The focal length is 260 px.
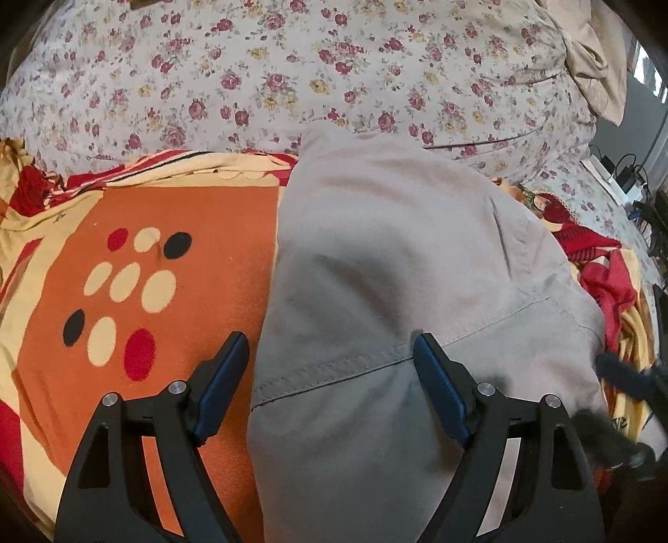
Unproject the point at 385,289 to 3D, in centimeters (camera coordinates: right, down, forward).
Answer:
(2.3, 0.7, 10.8)

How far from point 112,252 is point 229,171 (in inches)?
6.86

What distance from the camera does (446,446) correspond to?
7.6 centimetres

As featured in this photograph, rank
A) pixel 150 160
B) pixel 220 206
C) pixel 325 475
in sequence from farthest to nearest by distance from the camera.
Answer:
pixel 150 160 → pixel 220 206 → pixel 325 475

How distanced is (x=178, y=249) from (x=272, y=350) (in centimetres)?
14.9

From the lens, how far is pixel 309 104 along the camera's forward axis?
278mm

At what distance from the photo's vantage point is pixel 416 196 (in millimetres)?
134

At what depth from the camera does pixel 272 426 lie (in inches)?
3.23

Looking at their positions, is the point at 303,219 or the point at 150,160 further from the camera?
the point at 150,160

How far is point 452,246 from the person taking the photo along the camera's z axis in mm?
120

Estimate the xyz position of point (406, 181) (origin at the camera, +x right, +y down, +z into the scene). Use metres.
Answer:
(0.045, -0.054, 0.140)

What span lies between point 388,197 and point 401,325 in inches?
2.73

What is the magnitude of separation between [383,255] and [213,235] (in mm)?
160

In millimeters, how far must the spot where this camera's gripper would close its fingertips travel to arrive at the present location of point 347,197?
78

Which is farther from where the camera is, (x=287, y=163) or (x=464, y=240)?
(x=287, y=163)

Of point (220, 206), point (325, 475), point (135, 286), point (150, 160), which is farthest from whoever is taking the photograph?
point (150, 160)

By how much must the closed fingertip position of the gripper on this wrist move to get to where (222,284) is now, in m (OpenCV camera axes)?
(-0.078, -0.027, 0.045)

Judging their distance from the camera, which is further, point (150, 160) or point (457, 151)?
point (457, 151)

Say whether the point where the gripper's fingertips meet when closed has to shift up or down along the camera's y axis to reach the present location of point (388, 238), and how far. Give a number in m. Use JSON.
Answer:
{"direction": "up", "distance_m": 0.051}

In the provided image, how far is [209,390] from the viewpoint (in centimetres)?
7.3

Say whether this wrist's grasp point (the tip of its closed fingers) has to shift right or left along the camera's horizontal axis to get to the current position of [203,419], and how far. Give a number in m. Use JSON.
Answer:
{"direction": "left", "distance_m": 0.039}

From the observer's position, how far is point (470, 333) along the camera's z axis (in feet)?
0.34

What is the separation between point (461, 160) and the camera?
13.48 inches

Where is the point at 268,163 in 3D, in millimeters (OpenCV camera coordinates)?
(-79, -141, 302)

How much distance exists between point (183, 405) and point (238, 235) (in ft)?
0.56

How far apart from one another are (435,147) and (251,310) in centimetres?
33.8

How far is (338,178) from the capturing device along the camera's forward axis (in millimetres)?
149
